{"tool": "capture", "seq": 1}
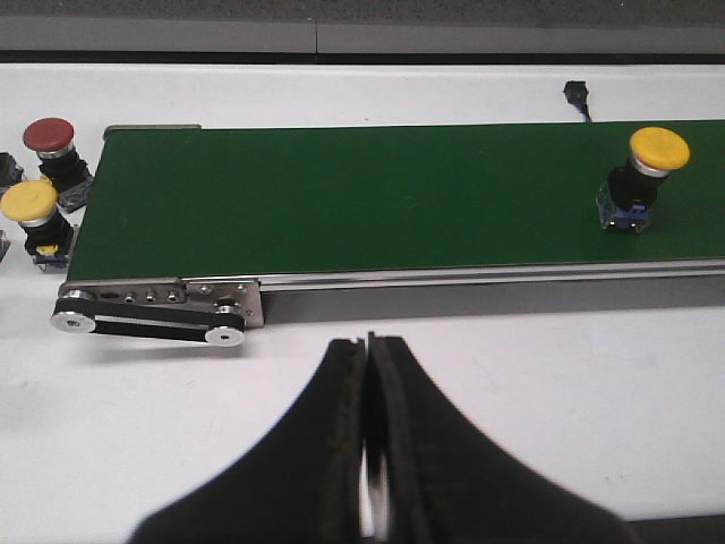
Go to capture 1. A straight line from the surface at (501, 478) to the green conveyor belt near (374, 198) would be 37.1 centimetres long.
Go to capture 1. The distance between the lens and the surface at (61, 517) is 35.3 centimetres.
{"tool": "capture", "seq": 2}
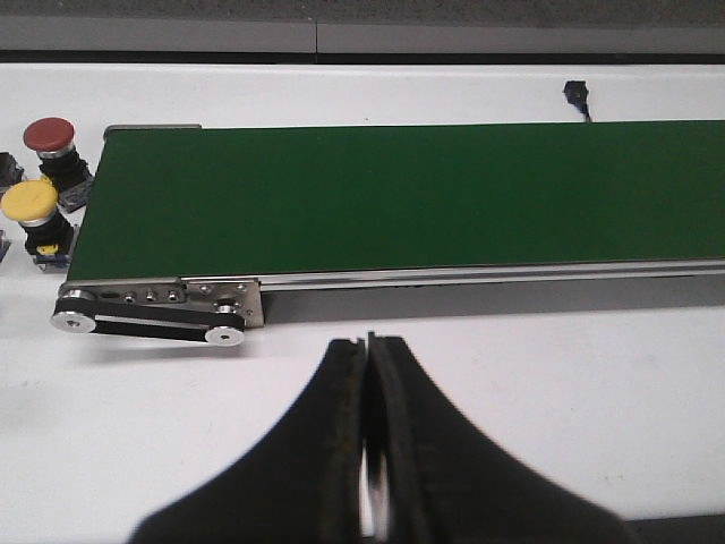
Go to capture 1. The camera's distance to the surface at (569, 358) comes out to 43.6 centimetres.
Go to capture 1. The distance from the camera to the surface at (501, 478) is 6.7 centimetres.
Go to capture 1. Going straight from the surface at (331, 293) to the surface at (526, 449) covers 18.8 centimetres.
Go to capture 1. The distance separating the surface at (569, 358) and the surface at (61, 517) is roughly 37.0 centimetres.
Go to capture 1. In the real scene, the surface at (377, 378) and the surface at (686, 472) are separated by 38.6 centimetres, point to point.
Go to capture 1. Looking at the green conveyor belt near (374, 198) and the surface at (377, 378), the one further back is the green conveyor belt near (374, 198).
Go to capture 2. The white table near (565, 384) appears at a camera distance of 42.4 centimetres.
